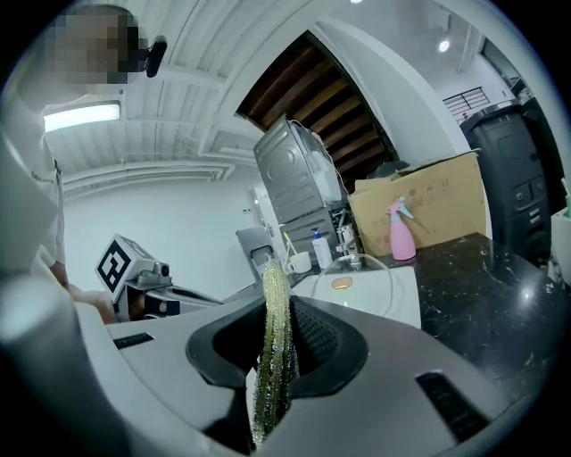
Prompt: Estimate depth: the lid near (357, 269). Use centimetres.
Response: 49.3 centimetres

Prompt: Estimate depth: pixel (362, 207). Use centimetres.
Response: 50.0 centimetres

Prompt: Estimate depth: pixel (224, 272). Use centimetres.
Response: 204.0 centimetres

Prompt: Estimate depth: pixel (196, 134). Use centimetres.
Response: 156.5 centimetres

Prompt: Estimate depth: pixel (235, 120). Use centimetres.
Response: 143.8 centimetres

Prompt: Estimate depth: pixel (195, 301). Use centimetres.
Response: 14.4 centimetres

